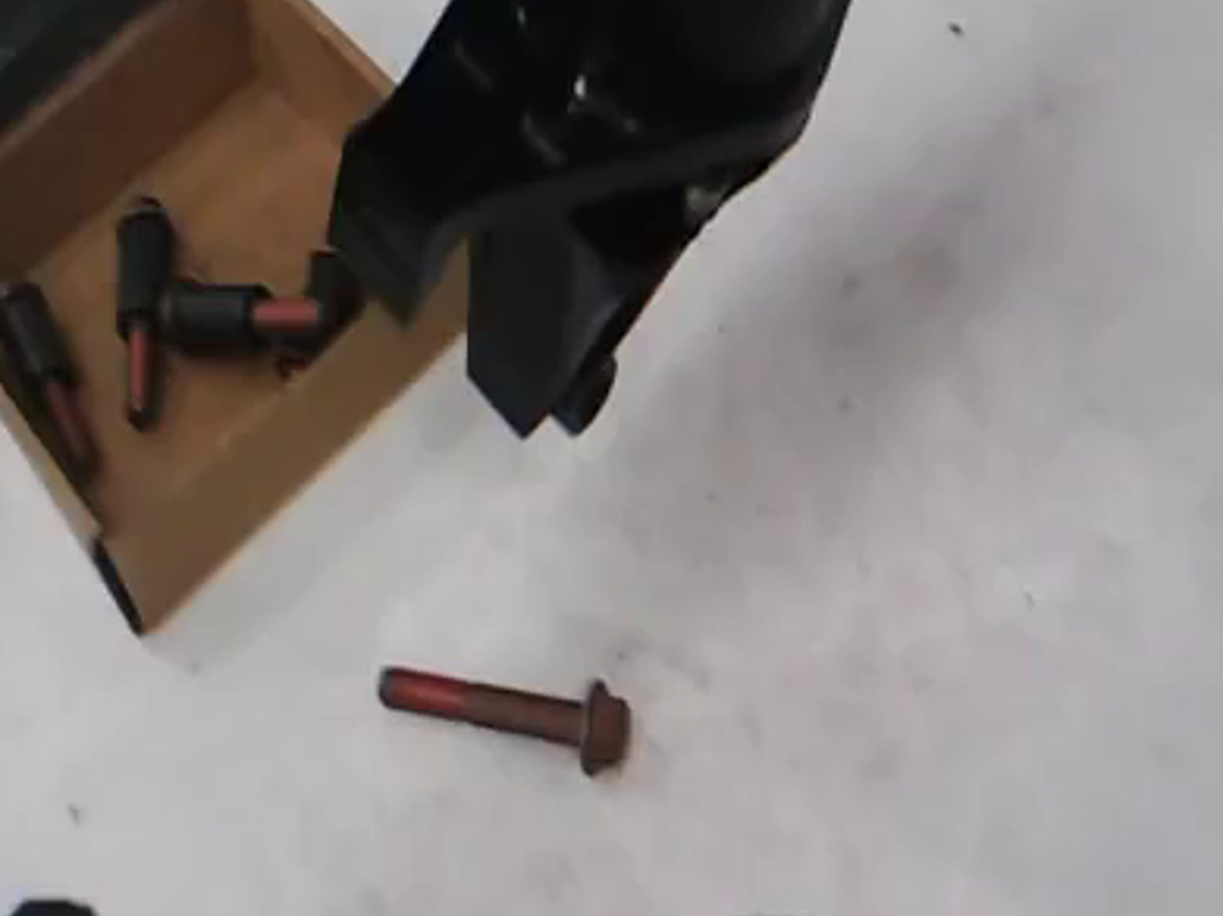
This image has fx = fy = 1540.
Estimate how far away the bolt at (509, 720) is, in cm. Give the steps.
Actual size: about 5.7 cm
Opposite edges: (407, 713), (632, 730)
Apparent size = sqrt((632 - 407)^2 + (730 - 713)^2) = 226 px
Distance = focal length * actual size / apparent size = 1540 * 5.7 / 226 = 38.8 cm
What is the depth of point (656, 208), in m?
0.270
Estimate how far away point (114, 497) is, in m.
0.452
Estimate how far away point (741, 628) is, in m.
0.383
